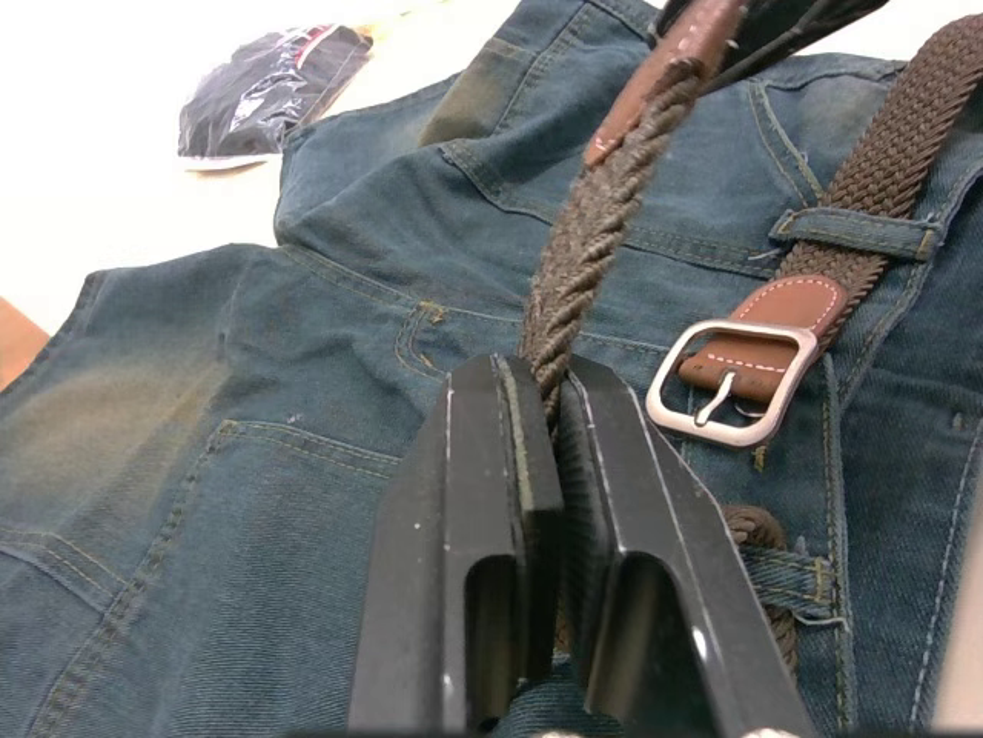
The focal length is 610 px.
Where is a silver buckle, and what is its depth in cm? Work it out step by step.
Pixel: (698, 423)
Edge pixels: (665, 358), (793, 395)
Size in the image = sqrt((793 - 665)^2 + (395 - 358)^2) = 133 px
Physical size ≈ 4.2 cm
Depth = focal length * physical size / size in the image = 610 * 4.2 / 133 = 19.3 cm
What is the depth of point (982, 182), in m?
0.204
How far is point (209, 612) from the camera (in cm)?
20.7
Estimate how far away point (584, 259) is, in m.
0.078
